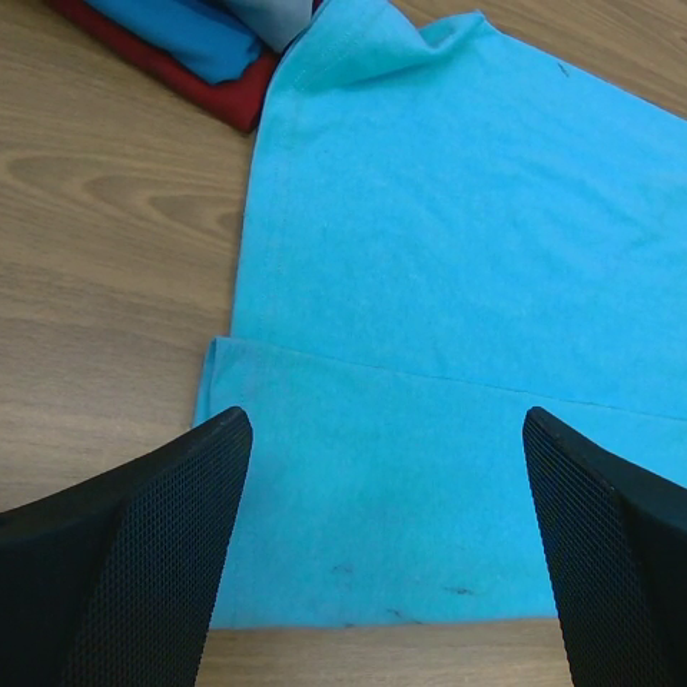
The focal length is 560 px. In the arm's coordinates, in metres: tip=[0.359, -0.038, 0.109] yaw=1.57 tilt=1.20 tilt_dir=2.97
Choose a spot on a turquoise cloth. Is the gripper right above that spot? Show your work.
Turquoise cloth: at (487, 236)
Where the gripper would land: (299, 453)
Gap right in the picture ≈ 0.092 m
Gap up in the picture ≈ 0.116 m
Picture right, in the arm's axes = (cos(yaw), sin(yaw)) = (cos(1.57), sin(1.57)) = (0.001, 1.000)
Picture up, in the arm's axes = (-sin(yaw), cos(yaw)) = (-1.000, 0.001)
Move = gap right * picture right + gap up * picture up = 0.092 * (0.001, 1.000) + 0.116 * (-1.000, 0.001) = (-0.116, 0.092) m
New position = tip + move = (0.359, -0.038) + (-0.116, 0.092) = (0.243, 0.054) m
Distance to move = sqrt((-0.116)^2 + 0.092^2) = 0.148 m
Lined up (within 0.02 m)? 0.148 >= 0.02, so no
